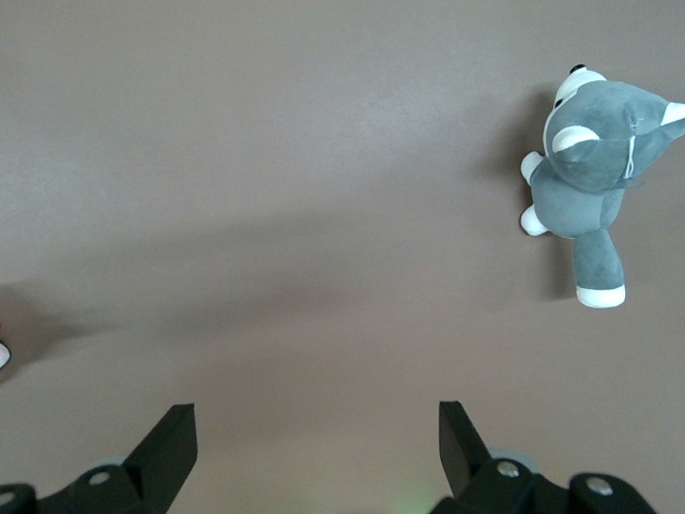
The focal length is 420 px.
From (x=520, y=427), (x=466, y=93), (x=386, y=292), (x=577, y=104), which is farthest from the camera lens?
(x=520, y=427)

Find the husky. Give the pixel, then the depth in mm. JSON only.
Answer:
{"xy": [594, 161], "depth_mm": 413}

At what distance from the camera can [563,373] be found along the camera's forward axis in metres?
0.624

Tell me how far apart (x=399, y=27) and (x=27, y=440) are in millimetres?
804

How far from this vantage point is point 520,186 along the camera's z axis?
1.839 ft

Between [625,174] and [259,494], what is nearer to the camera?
[625,174]

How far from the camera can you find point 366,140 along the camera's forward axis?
0.544m

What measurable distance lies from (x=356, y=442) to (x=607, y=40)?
65.7 cm

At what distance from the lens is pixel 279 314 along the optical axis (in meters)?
0.595

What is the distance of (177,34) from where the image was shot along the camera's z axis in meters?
0.511

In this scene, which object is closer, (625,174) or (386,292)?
(625,174)

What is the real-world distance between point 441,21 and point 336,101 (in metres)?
0.162

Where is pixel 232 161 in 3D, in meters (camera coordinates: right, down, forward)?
(-0.149, -0.129, 0.546)

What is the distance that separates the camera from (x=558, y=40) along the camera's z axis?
0.519 metres

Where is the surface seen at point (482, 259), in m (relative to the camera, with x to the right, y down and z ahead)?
(0.193, 0.001, 0.582)

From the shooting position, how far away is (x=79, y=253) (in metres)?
0.570

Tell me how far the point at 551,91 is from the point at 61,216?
673 millimetres

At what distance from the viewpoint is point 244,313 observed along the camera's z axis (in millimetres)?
593
